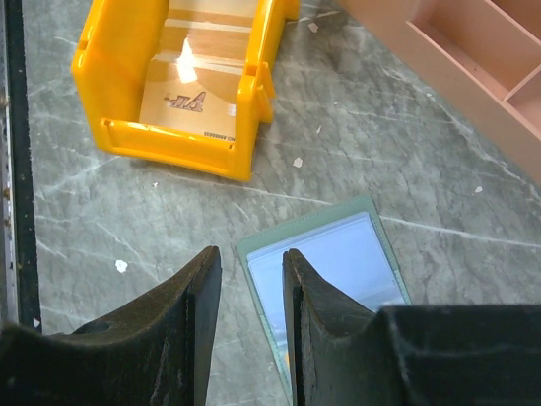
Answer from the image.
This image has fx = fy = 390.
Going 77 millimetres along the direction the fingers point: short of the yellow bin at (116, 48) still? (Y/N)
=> Y.
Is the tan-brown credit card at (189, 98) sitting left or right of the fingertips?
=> Left.
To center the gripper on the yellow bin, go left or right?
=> Left.
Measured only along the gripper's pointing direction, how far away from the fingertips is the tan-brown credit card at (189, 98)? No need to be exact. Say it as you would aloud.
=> One hundred seventy-two millimetres.
